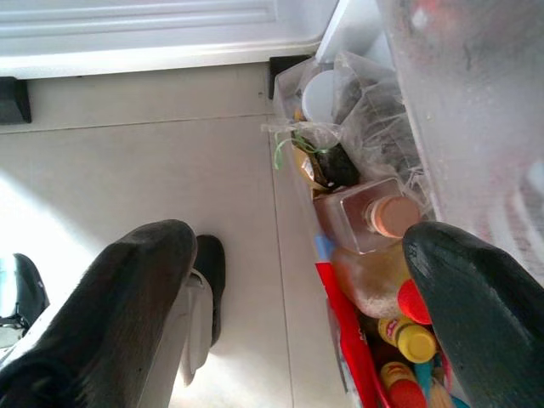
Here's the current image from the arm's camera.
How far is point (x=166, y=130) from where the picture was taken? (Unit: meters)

Approximately 0.633 m

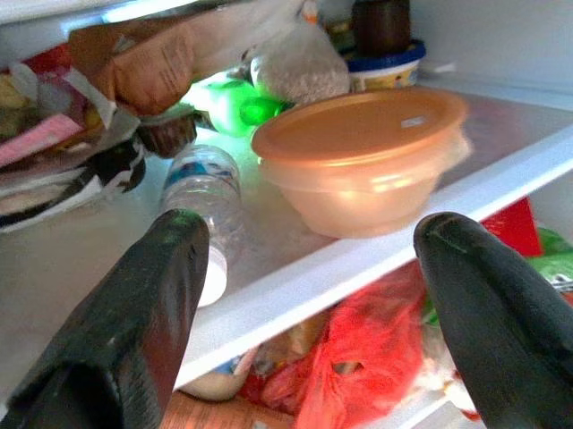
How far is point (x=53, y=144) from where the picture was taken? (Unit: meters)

Approximately 0.303 m

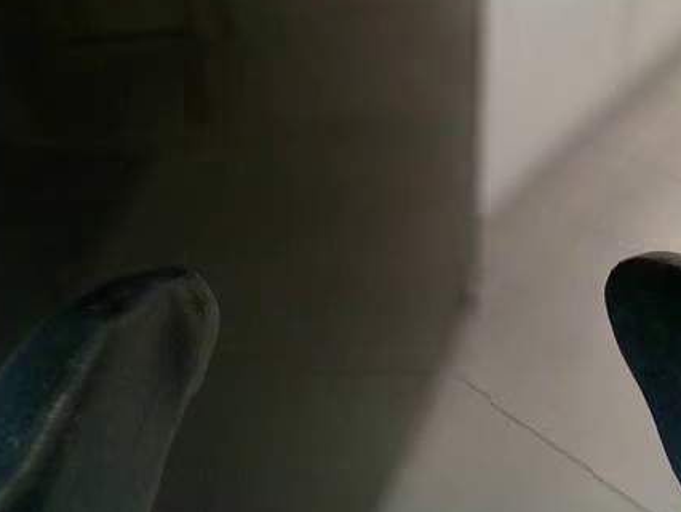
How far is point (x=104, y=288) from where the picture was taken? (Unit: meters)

Approximately 0.090 m

